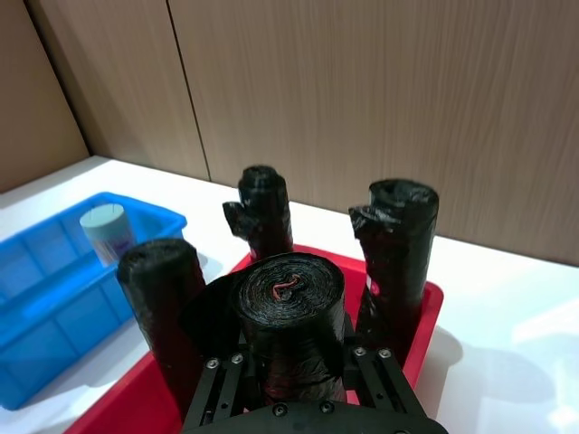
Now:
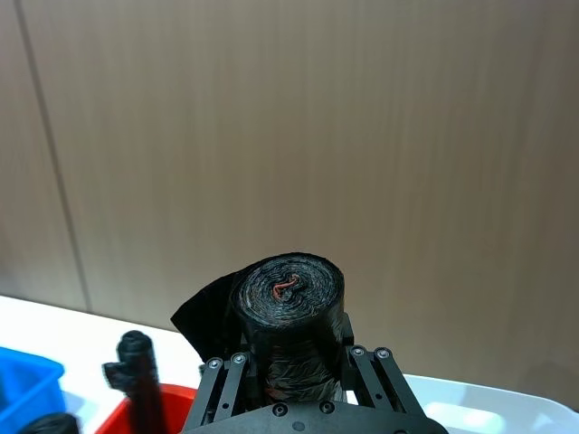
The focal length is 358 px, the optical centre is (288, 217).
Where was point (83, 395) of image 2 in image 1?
[206, 254]
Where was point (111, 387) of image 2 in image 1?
[234, 234]
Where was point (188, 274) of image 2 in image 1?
[318, 130]
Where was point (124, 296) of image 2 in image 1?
[245, 161]
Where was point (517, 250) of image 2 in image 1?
out of view
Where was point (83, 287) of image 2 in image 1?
[204, 153]
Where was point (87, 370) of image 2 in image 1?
[207, 228]
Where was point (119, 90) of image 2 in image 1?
out of view
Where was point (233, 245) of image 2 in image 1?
[381, 84]
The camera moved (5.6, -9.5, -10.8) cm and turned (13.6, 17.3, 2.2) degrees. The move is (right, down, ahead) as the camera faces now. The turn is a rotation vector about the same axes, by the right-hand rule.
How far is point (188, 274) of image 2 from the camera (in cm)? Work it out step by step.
Same point in image 1: (318, 130)
Lens distortion: small
Without the rotation = (318, 130) rotated by (-13.6, -17.3, -2.2) degrees = (207, 217)
Parallax in y = 217 − 274 = -57 px
Pixels from centre = 217 − 217 = 0 px
Depth = (focal length × move down − pixels from centre × move ahead) ÷ parallax = (358 × (-9.5) − 0 × (-10.8)) ÷ (-57) = (-3401 − 0) ÷ (-57) = -3401 ÷ (-57) = 59.7 cm
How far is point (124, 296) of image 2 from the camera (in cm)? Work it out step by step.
Same point in image 1: (245, 161)
Lens distortion: small
Without the rotation = (245, 161) rotated by (-13.6, -17.3, -2.2) degrees = (127, 250)
Parallax in y = 250 − 296 = -46 px
Pixels from centre = 250 − 217 = 33 px
Depth = (focal length × move down − pixels from centre × move ahead) ÷ parallax = (358 × (-9.5) − 33 × (-10.8)) ÷ (-46) = (-3401 − (-356.4)) ÷ (-46) = -3044.6 ÷ (-46) = 66.2 cm
